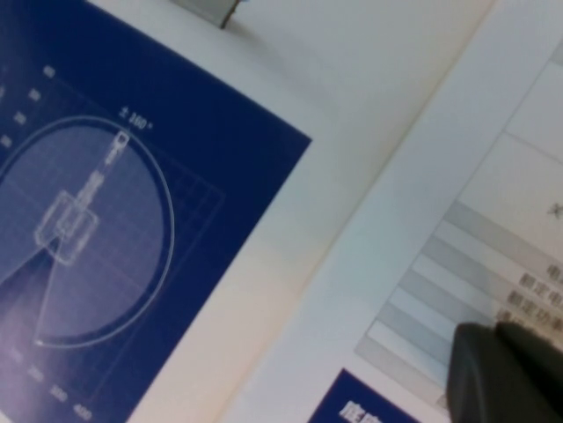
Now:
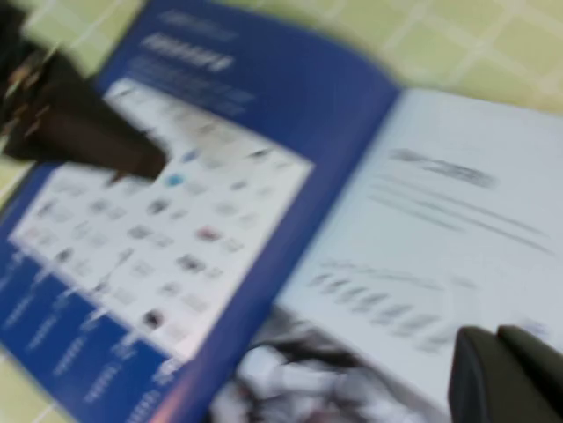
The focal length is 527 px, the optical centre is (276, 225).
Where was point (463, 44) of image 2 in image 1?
out of view
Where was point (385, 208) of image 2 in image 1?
out of view
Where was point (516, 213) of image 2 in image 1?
out of view
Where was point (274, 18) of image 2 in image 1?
out of view
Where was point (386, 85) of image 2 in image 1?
out of view
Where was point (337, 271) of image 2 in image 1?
out of view
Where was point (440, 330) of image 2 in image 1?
out of view
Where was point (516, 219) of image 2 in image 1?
out of view
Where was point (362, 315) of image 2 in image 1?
out of view
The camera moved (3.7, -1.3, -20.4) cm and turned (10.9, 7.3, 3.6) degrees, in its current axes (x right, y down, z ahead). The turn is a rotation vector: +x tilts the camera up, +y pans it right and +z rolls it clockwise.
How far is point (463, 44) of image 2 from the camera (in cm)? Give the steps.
Match in image 1: out of view, so can't triangulate
Depth by eye ≈ 35.0 cm
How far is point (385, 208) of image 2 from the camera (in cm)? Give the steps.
Match in image 1: out of view, so can't triangulate
Depth by eye ≈ 31.3 cm
